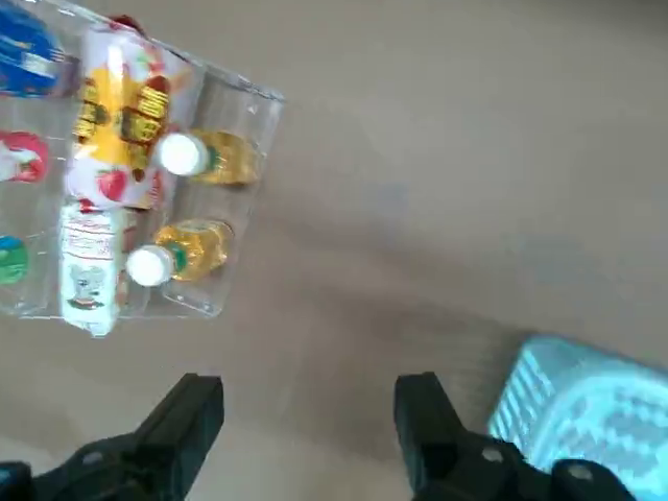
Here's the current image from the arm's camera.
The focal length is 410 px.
What depth would a depth sensor at the camera report for the basket @ (586, 407)?
Roughly 0.365 meters.

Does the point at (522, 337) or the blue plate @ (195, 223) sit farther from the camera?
I don't see a blue plate.

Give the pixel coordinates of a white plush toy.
I don't see a white plush toy.

